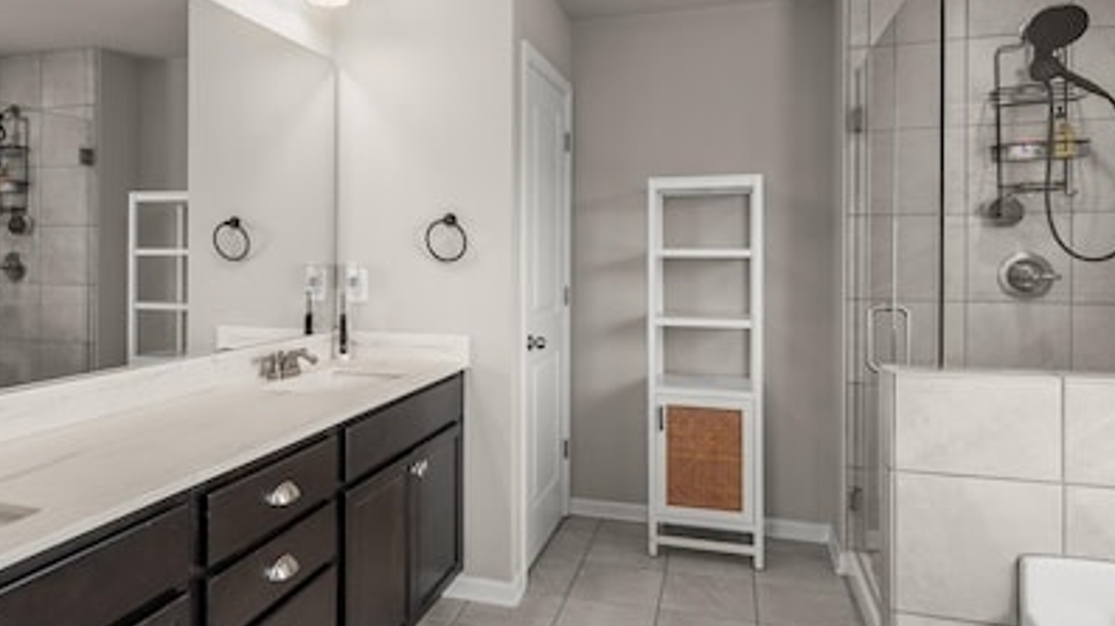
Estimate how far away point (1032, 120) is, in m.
1.828
